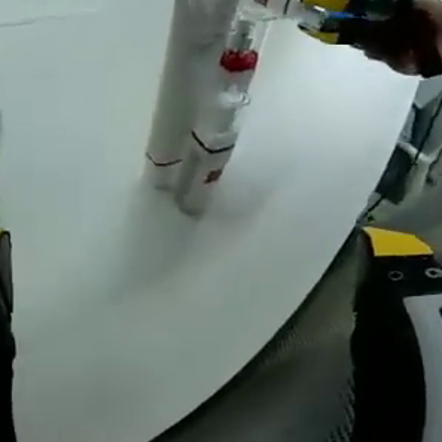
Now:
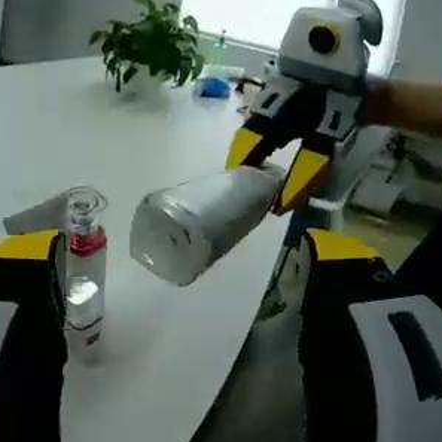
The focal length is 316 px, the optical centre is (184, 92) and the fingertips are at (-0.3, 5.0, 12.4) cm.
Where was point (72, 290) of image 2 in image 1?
[219, 96]
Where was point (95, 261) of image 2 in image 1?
[241, 80]
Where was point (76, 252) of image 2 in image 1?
[226, 65]
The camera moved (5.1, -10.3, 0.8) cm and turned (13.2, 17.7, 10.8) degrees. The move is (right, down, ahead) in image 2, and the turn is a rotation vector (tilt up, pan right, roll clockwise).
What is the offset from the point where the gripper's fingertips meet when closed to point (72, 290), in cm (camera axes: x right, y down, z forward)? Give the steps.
Same point in image 1: (219, 96)
Lens distortion: too large to triangulate
Depth by eye: about 20.2 cm
Right of the camera: about -8.8 cm
Down from the camera: about 15.6 cm
Offset = (right, down, depth) - fingertips = (-8.8, 15.6, 20.2) - (-0.3, 5.0, 12.4) = (-8.5, 10.6, 7.8) cm
Would closing now pinch that exact spot? no
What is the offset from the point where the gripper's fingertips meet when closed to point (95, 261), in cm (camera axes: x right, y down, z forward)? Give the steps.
Same point in image 1: (241, 80)
Lens distortion: too large to triangulate
Depth by eye: about 25.6 cm
Right of the camera: about -8.2 cm
Down from the camera: about 15.7 cm
Offset = (right, down, depth) - fingertips = (-8.2, 15.7, 25.6) - (-0.3, 5.0, 12.4) = (-7.9, 10.7, 13.2) cm
Would closing now pinch that exact spot? no
